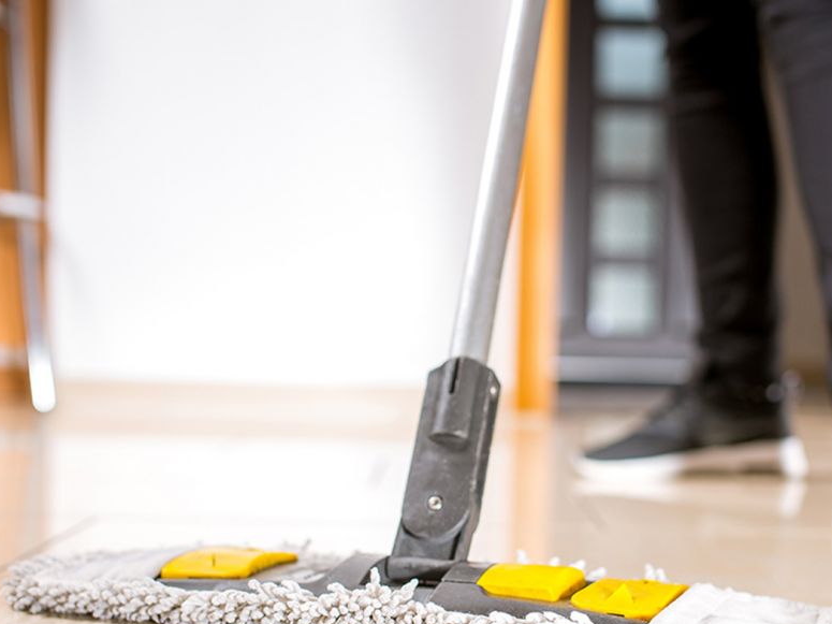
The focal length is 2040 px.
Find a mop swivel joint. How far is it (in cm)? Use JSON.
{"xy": [447, 470], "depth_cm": 113.9}
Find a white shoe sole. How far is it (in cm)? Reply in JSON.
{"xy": [703, 463], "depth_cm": 208.9}
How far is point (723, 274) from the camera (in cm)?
192.3
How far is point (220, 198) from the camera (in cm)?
304.6
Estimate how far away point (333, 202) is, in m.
3.065
